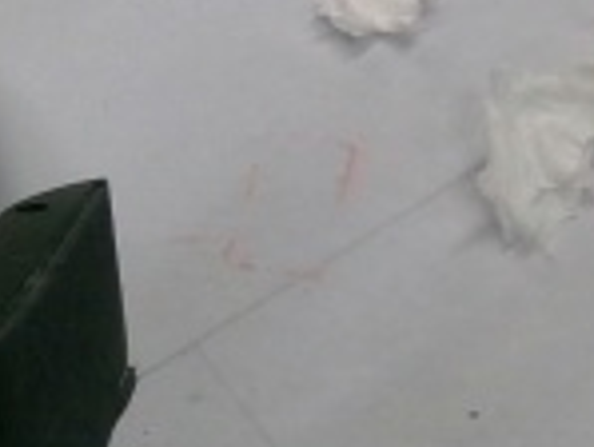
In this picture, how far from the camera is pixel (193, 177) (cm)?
Its depth is about 21.6 cm.

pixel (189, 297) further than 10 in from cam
No

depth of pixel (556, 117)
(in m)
0.213 m, roughly.

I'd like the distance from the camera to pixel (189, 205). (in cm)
Depth: 21.1 cm.

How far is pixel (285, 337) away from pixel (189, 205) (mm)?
roughly 43 mm

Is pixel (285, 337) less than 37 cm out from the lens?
Yes

